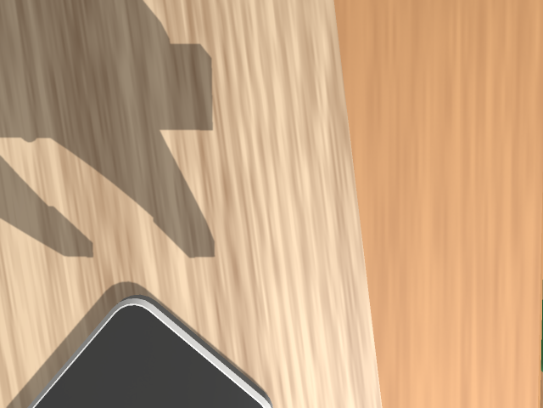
### What's the z-distance of the spot at column 413, row 97 from the camera in centimetres?
17.1 cm

### How far off is the spot at column 417, row 263 from whoever took this picture in centimetres?
17.5 cm

### distance the spot at column 495, row 291 and the spot at column 127, row 320
I need it in centimetres.
13.2 cm

### How far away from the viewer does the spot at column 495, row 291 sit in centimetres?
17.6 cm

### How far does the spot at column 2, row 196 lie from the point of view of this shot in centimetres?
17.2 cm

### What's the camera depth reading for the spot at column 127, row 320 in centimetres?
16.6 cm

### How far does the camera sit from the spot at column 525, row 48 in centimetres?
17.1 cm

